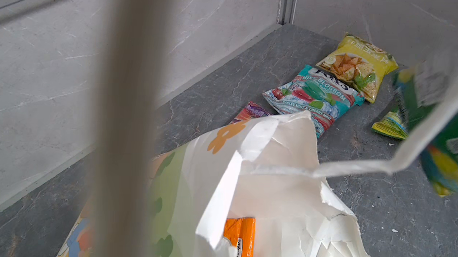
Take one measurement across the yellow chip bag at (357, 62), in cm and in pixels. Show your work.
Real size ≈ 10.3 cm
Opposite edges: (336, 49), (382, 79)
Apparent size = √((382 - 336)² + (79 - 49)²) = 55 px
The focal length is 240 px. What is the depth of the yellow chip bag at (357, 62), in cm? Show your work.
Distance = focal length · real size / apparent size = 240 · 10.3 / 55 = 44.9 cm
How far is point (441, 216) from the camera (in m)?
0.338
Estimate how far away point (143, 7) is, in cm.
42.2
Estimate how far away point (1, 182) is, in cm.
40.1
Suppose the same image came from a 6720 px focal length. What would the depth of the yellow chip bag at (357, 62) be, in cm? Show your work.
Distance = focal length · real size / apparent size = 6720 · 10.3 / 55 = 1258.5 cm
